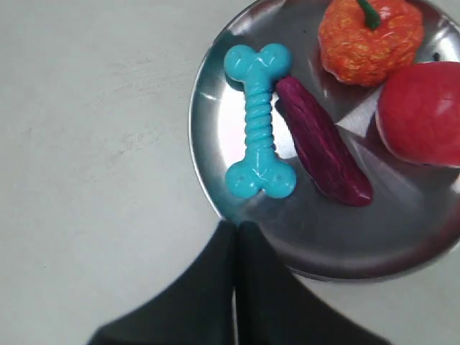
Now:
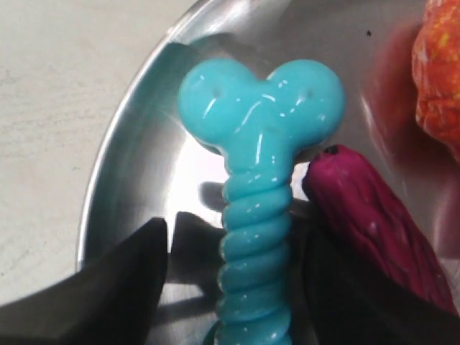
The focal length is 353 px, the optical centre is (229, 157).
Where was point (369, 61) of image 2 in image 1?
[304, 43]
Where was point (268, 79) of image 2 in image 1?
[260, 51]
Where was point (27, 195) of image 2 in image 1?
[160, 109]
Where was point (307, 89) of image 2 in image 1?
[275, 54]
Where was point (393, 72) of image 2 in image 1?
[314, 47]
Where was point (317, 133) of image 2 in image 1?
[280, 71]
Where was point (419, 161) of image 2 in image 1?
[326, 83]
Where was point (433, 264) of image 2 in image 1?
[324, 116]
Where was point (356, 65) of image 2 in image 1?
[299, 44]
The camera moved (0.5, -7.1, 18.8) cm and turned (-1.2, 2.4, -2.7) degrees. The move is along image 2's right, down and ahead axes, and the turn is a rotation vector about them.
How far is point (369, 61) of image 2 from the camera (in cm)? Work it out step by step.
In image 1: (304, 43)
Lens distortion: small
Corrected for the turn = (304, 43) rotated by (1.2, -2.4, 2.7) degrees = (295, 39)
Disparity in x = 295 - 369 = -74 px
Pixels from centre = 295 - 229 = 66 px
Depth = (focal length * move right - pixels from centre * move ahead) / disparity = (353 * 0.5 - 66 * 18.8) / (-74) = (176.5 - 1240.8) / (-74) = -1064.3 / (-74) = 14.4 cm
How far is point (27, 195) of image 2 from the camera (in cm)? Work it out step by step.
In image 1: (160, 109)
Lens distortion: small
Corrected for the turn = (160, 109) rotated by (1.2, -2.4, 2.7) degrees = (147, 97)
Disparity in x = 147 - 27 = 120 px
Pixels from centre = 147 - 229 = -82 px
Depth = (focal length * move right - pixels from centre * move ahead) / disparity = (353 * 0.5 - (-82) * 18.8) / 120 = (176.5 - (-1541.6)) / 120 = 1718.1 / 120 = 14.3 cm
